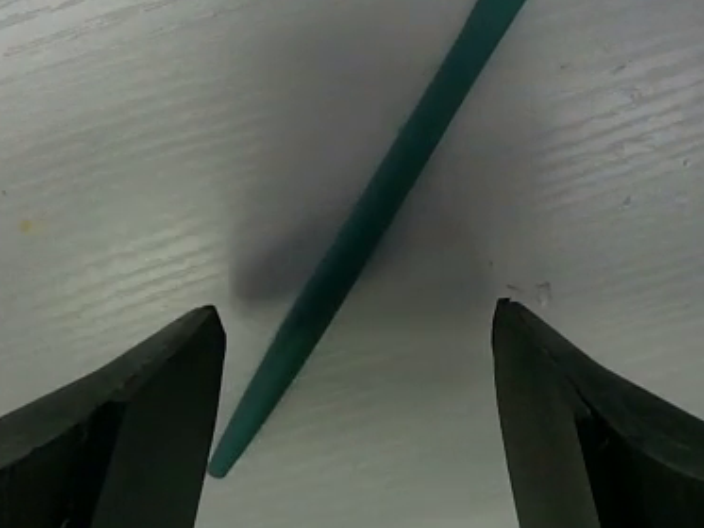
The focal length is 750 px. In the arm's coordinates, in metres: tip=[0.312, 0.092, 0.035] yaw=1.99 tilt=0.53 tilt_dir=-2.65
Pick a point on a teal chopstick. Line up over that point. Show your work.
Teal chopstick: pixel (436, 127)
Spot straight below the gripper: (361, 296)
Error right in the picture ≈ 0.015 m
Error up in the picture ≈ 0.037 m
Picture right, in the arm's axes = (cos(yaw), sin(yaw)) = (cos(1.99), sin(1.99)) = (-0.407, 0.913)
Picture up, in the arm's axes = (-sin(yaw), cos(yaw)) = (-0.913, -0.407)
Move = error right × picture right + error up × picture up = 0.015 × (-0.407, 0.913) + 0.037 × (-0.913, -0.407) = (-0.040, -0.001) m
Target = tip + move = (0.312, 0.092) + (-0.040, -0.001) = (0.272, 0.091) m
Length of the move = √((-0.040)² + (-0.001)²) = 0.040 m
Lined up already (within 0.02 m)? 0.040 ≥ 0.02, so no
